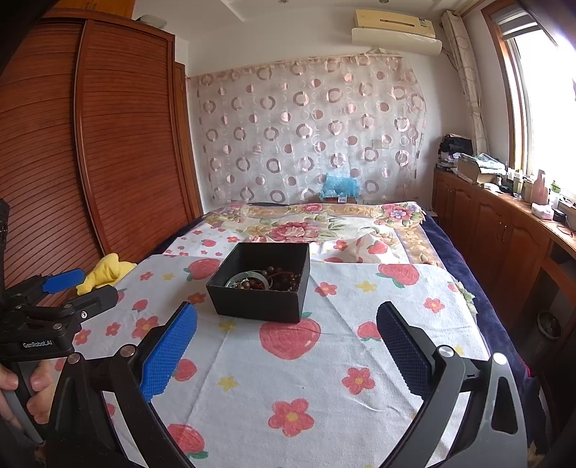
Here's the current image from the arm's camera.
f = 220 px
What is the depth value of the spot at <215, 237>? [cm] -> Approximately 115.8 cm
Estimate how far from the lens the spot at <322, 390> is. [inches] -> Approximately 7.6 in
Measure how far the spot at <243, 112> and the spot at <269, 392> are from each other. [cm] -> Approximately 226.1 cm
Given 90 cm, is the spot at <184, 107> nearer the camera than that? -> No
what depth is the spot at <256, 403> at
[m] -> Approximately 0.185 m
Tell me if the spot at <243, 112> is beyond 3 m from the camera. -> No
